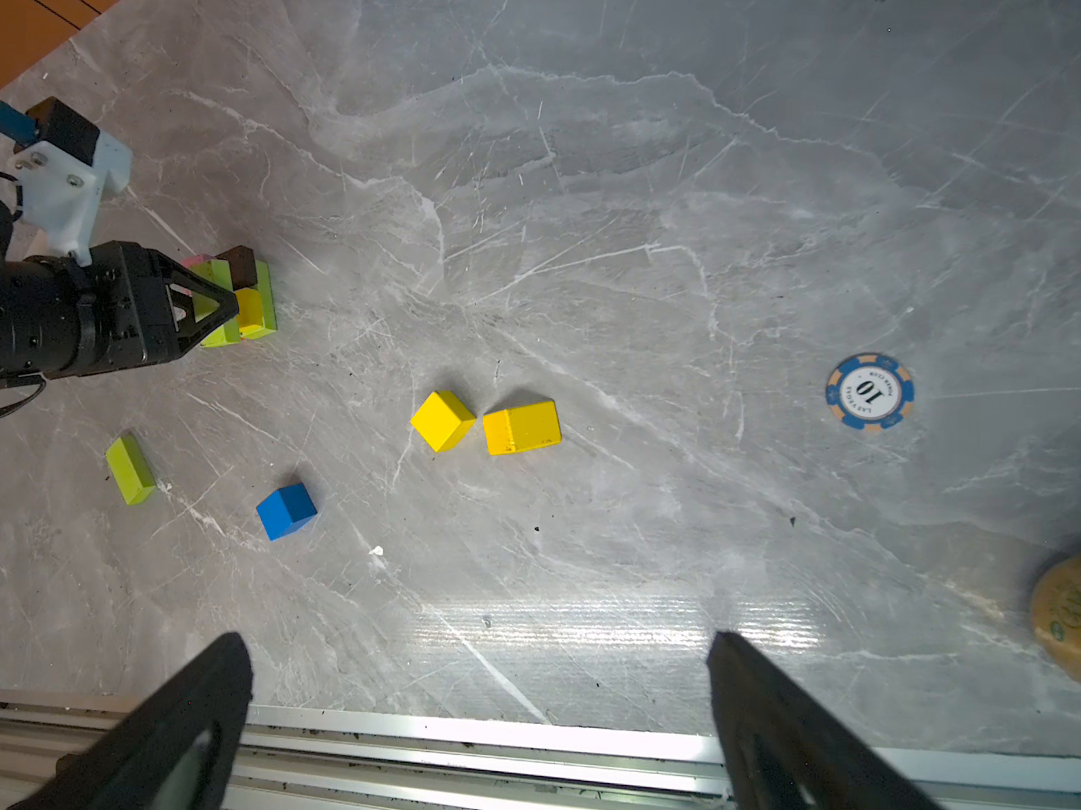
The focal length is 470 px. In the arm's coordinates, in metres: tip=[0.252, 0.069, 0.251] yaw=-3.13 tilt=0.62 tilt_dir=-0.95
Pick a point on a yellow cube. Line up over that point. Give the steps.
Yellow cube: pixel (444, 419)
Spot straight below the gripper: (607, 481)
Error right in the picture ≈ -0.107 m
Error up in the picture ≈ 0.039 m
Picture right, in the arm's axes = (cos(yaw), sin(yaw)) = (cos(-3.13), sin(-3.13)) = (-1.000, -0.012)
Picture up, in the arm's axes = (-sin(yaw), cos(yaw)) = (0.012, -1.000)
Move = error right × picture right + error up × picture up = -0.107 × (-1.000, -0.012) + 0.039 × (0.012, -1.000) = (0.107, -0.038) m
Goal = tip + move = (0.252, 0.069) + (0.107, -0.038) = (0.359, 0.031) m
Length of the move = √(0.107² + (-0.038)²) = 0.114 m
Lined up to begin with (within 0.02 m)? 0.114 ≥ 0.02, so no
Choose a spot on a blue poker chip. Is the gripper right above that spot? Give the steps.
Blue poker chip: pixel (868, 390)
Spot straight below the gripper: (607, 481)
Error right in the picture ≈ 0.145 m
Error up in the picture ≈ 0.055 m
Picture right, in the arm's axes = (cos(yaw), sin(yaw)) = (cos(-3.13), sin(-3.13)) = (-1.000, -0.012)
Picture up, in the arm's axes = (-sin(yaw), cos(yaw)) = (0.012, -1.000)
Move = error right × picture right + error up × picture up = 0.145 × (-1.000, -0.012) + 0.055 × (0.012, -1.000) = (-0.144, -0.057) m
Goal = tip + move = (0.252, 0.069) + (-0.144, -0.057) = (0.108, 0.012) m
Length of the move = √((-0.144)² + (-0.057)²) = 0.155 m
Lined up (within 0.02 m)? 0.155 ≥ 0.02, so no
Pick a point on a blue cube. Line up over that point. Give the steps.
Blue cube: pixel (287, 509)
Spot straight below the gripper: (607, 481)
Error right in the picture ≈ -0.249 m
Error up in the picture ≈ -0.030 m
Picture right, in the arm's axes = (cos(yaw), sin(yaw)) = (cos(-3.13), sin(-3.13)) = (-1.000, -0.012)
Picture up, in the arm's axes = (-sin(yaw), cos(yaw)) = (0.012, -1.000)
Move = error right × picture right + error up × picture up = -0.249 × (-1.000, -0.012) + (-0.030) × (0.012, -1.000) = (0.249, 0.033) m
Goal = tip + move = (0.252, 0.069) + (0.249, 0.033) = (0.501, 0.102) m
Length of the move = √(0.249² + 0.033²) = 0.251 m
Lined up to begin with (within 0.02 m)? 0.251 ≥ 0.02, so no
